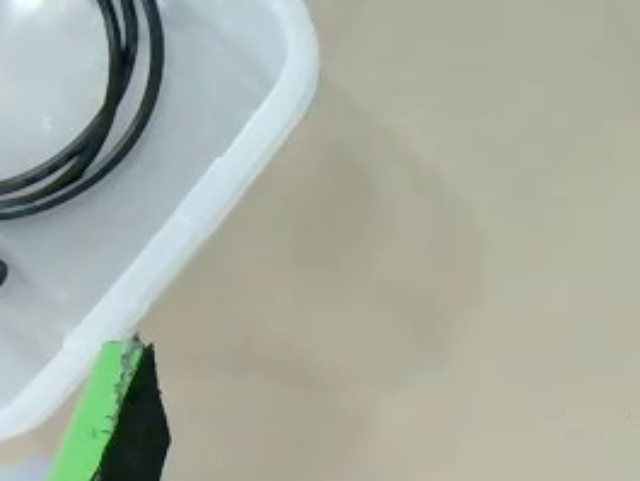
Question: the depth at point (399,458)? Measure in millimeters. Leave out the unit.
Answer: 389

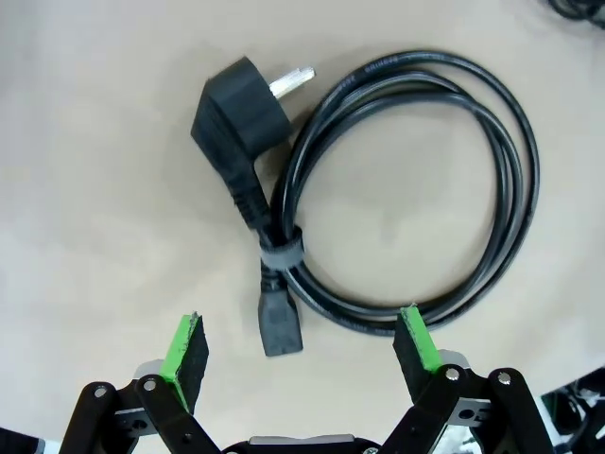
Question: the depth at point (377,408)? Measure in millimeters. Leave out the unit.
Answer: 253

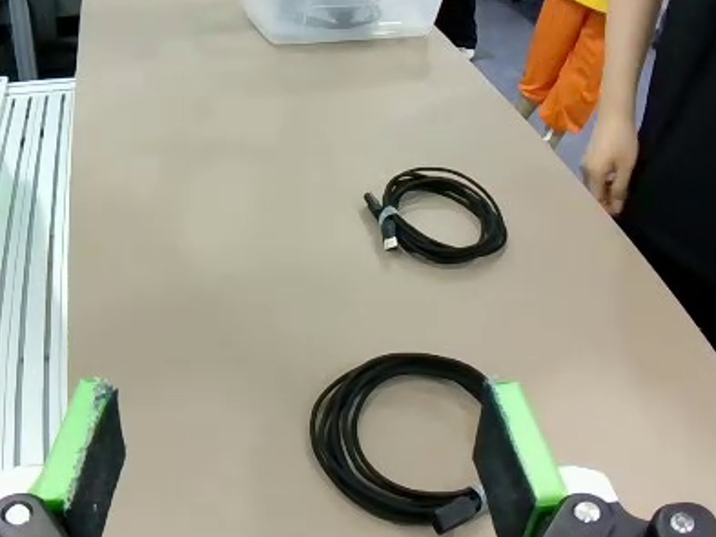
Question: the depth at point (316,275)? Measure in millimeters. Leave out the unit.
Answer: 604

